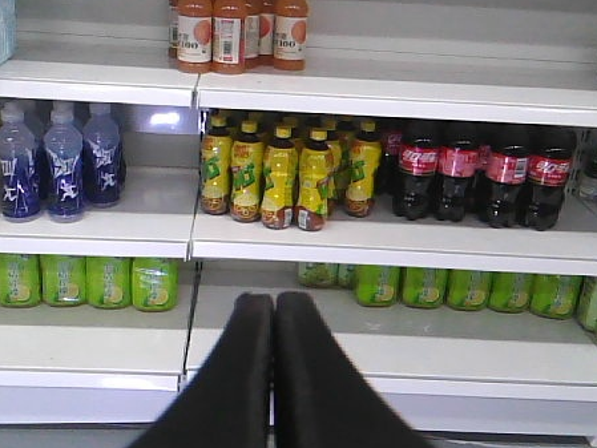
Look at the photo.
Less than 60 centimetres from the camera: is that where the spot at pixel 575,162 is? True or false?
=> False
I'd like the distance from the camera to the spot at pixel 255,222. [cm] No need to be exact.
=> 133 centimetres
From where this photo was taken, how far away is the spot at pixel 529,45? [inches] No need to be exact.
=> 58 inches
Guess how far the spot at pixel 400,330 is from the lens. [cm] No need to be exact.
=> 148 centimetres
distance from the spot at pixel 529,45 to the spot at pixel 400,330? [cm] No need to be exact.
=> 69 centimetres
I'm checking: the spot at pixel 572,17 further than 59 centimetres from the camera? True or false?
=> True
